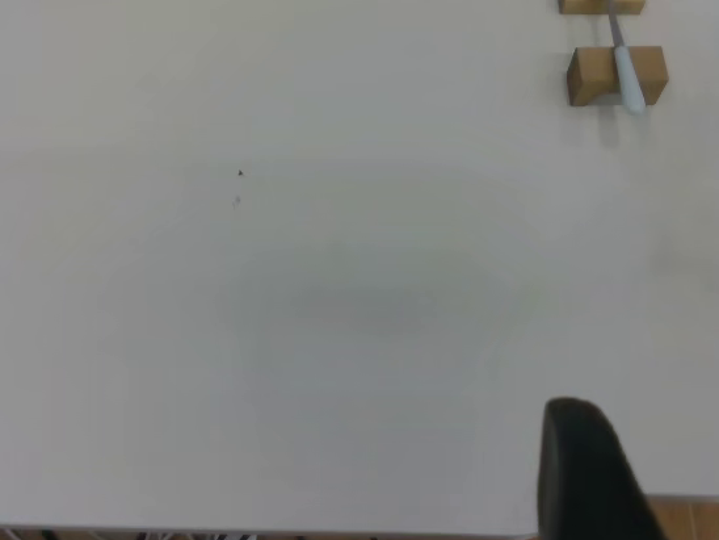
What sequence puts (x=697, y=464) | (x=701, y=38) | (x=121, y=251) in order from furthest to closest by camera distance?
(x=701, y=38), (x=121, y=251), (x=697, y=464)

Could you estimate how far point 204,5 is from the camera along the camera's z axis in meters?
0.629

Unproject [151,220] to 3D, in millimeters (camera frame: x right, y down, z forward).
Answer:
(-139, -34, 546)

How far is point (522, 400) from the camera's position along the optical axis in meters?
0.485

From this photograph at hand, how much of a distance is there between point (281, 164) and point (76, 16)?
209 millimetres

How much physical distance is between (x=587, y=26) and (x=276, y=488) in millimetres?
409

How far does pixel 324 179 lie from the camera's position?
55.8 centimetres

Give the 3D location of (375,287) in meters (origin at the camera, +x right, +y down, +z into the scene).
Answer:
(0.011, 0.011, 0.521)

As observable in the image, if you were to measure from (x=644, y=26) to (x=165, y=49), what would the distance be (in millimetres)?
362

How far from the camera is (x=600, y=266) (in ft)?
1.718

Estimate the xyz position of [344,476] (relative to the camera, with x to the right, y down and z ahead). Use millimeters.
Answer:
(-9, 120, 468)

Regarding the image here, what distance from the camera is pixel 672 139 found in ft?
1.857

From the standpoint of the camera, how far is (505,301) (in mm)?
514

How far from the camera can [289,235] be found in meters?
0.539

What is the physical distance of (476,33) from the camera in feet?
2.008

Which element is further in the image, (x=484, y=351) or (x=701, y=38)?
(x=701, y=38)

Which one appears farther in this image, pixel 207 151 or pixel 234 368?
pixel 207 151

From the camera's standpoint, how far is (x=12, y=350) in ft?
1.666

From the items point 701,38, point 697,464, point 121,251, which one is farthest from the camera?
point 701,38

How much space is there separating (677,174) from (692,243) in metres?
0.055

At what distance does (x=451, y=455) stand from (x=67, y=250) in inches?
11.10

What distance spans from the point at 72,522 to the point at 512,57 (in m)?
0.432
